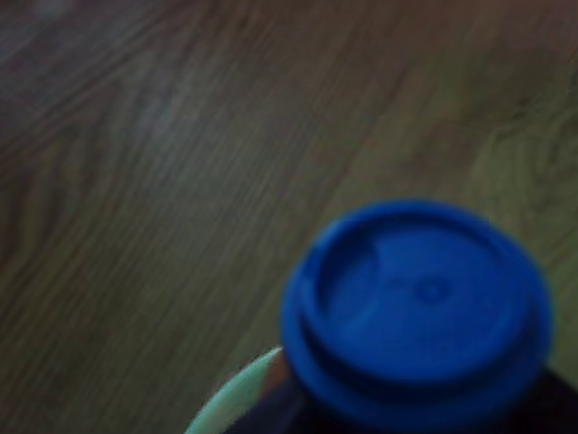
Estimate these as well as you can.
Prompt: How far are point column 60, row 4 and point column 412, row 58 from each other in mm? Leave out the unit.
Response: 170

Prompt: Estimate depth: the capsule at column 415, row 324. (Unit: mm) Leave out the unit.
Response: 92

Prompt: Tell me how far it is between the capsule at column 415, row 324 and point column 486, row 147. (Unit: mm) Leave out the unit.
Response: 224

Prompt: Please report the distance between the lens and point column 486, row 147. (Unit: mm) Leave out the unit.
Response: 301

Prompt: is the camera less than 60 millimeters away from point column 360, row 355
Write 1 for yes and 0 for no.
Response: 0

